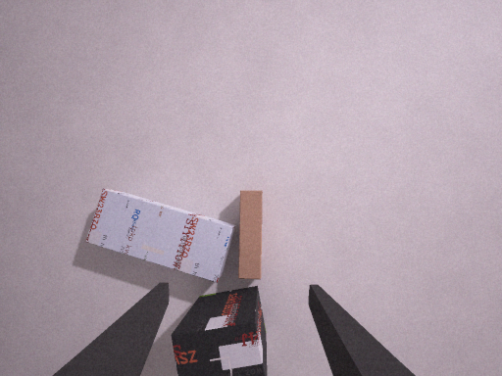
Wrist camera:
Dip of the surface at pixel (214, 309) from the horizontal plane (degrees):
90
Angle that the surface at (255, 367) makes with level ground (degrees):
0
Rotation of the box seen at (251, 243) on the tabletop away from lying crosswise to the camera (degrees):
89
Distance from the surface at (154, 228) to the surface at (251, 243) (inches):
4
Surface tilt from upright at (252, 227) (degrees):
90
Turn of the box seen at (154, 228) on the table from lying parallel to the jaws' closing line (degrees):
15
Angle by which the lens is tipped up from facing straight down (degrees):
5
